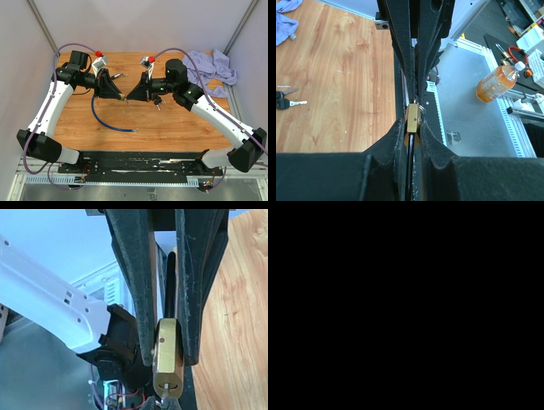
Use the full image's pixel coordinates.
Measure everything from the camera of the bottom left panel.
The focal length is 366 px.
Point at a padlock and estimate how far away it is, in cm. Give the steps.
Position in the image: (167, 359)
Endpoints: (154, 358), (181, 358)
Size in pixels = 181 − 154 = 27 px
Real size ≈ 1.1 cm
Depth = focal length × real size ÷ size in pixels = 366 × 1.1 ÷ 27 = 14.9 cm
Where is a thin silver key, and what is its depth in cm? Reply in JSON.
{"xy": [165, 402], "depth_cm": 13.5}
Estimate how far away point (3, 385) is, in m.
0.793
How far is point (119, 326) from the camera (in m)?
0.499
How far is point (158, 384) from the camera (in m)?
0.150
